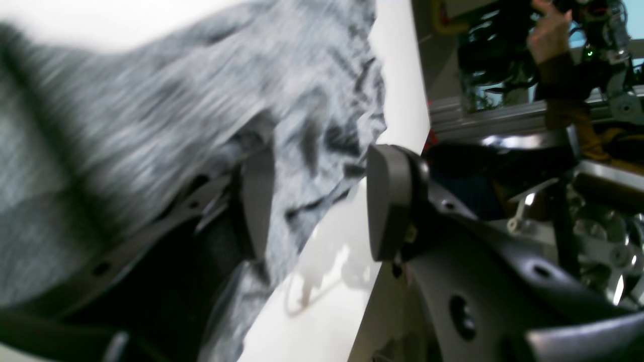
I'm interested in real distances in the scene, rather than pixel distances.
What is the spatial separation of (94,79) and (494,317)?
14.8 cm

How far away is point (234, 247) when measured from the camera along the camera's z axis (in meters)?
0.094

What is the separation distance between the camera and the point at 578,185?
0.653 ft

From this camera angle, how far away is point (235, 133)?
0.490 feet

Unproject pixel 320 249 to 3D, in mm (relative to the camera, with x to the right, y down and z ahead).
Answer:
(-6, 58, 242)

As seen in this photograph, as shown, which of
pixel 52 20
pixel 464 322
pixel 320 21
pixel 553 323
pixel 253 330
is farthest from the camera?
pixel 320 21

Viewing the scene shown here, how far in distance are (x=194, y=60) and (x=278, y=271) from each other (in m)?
0.136

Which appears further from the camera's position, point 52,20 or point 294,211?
point 294,211

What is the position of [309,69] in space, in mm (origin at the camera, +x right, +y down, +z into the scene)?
(-14, -87, 208)

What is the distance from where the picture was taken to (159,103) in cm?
12.1

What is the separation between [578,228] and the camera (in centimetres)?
18.8

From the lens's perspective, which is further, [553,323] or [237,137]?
[237,137]

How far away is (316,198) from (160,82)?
134 millimetres

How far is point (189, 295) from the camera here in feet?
0.245

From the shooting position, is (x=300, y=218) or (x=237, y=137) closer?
(x=237, y=137)

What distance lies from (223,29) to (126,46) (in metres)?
0.055

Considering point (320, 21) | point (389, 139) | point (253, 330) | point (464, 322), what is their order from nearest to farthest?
point (464, 322) → point (253, 330) → point (320, 21) → point (389, 139)

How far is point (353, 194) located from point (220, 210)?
22.4 cm

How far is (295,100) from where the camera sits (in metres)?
0.193

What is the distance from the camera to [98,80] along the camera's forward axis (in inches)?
4.04

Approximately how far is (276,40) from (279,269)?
155 mm

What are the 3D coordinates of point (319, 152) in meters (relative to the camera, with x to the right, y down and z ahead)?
(-0.007, -0.027, 0.233)

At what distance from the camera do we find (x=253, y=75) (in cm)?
16.5
